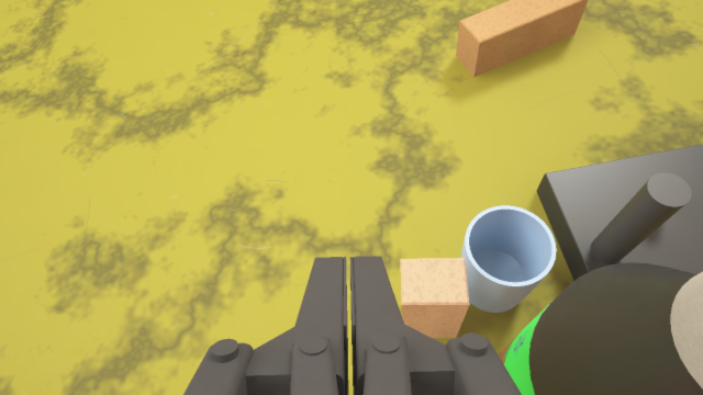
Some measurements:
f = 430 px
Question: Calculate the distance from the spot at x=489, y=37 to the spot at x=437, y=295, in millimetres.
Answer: 194 mm

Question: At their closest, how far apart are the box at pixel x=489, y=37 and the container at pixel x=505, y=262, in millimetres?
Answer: 134 mm

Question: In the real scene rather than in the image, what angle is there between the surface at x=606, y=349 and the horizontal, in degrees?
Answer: 63 degrees

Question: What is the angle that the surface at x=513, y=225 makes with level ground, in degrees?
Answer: 89 degrees

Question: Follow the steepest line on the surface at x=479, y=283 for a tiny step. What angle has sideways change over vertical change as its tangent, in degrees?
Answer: 1 degree

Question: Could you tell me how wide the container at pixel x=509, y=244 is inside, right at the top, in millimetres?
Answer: 36 mm

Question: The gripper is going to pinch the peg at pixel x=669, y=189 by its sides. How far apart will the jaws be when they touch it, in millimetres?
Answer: 15 mm

